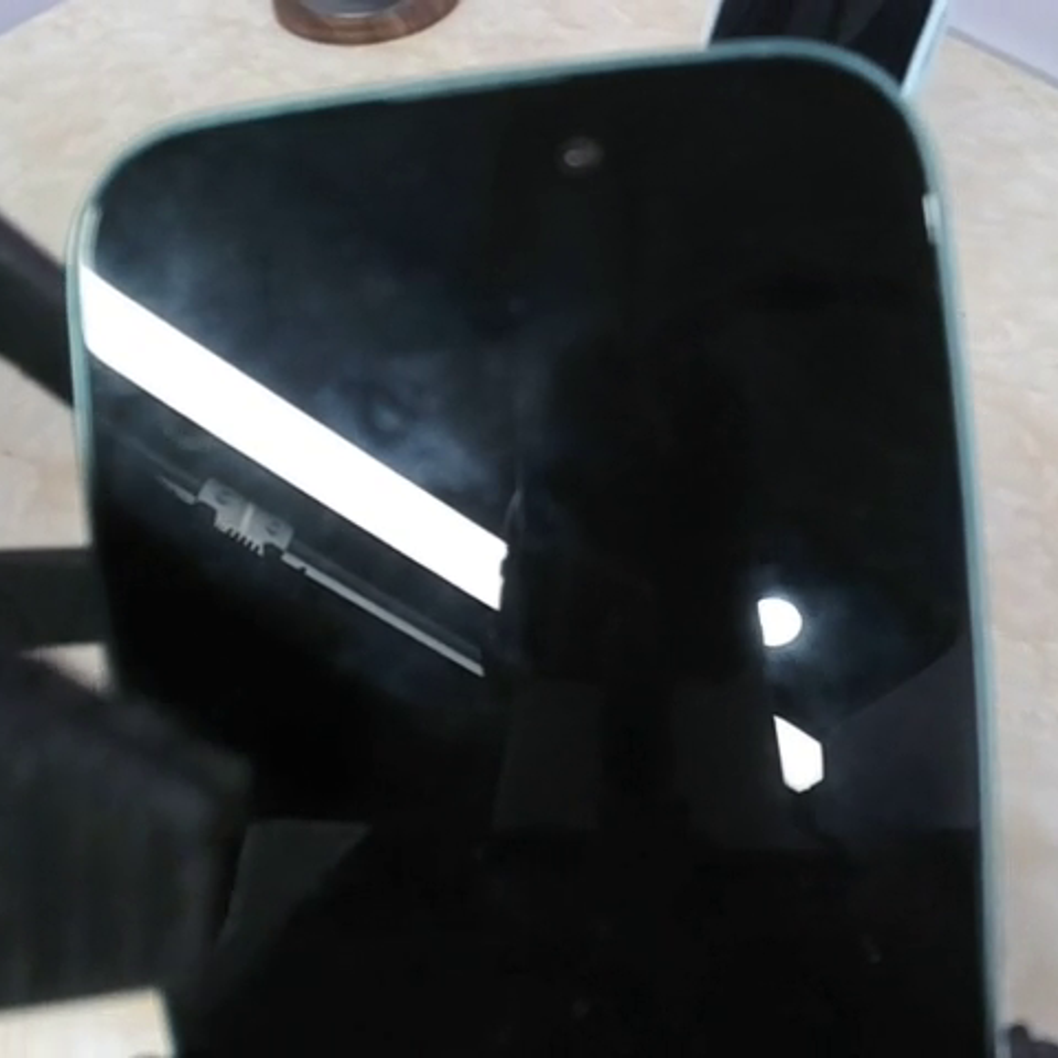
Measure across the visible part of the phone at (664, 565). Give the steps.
Physical span ≈ 7.0 cm
Edge pixels: (110, 610), (976, 540)
Span in the image = √((976 - 110)² + (610 - 540)²) = 869 px
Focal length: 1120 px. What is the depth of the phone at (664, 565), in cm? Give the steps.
Distance = focal length × physical span / span in the image = 1120 × 7.0 / 869 = 9.0 cm
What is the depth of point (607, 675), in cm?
9.0
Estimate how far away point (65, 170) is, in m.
0.447
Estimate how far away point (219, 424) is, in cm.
8.8
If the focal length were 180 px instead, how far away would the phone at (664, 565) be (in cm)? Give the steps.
Distance = focal length × physical span / span in the image = 180 × 7.0 / 869 = 1.4 cm
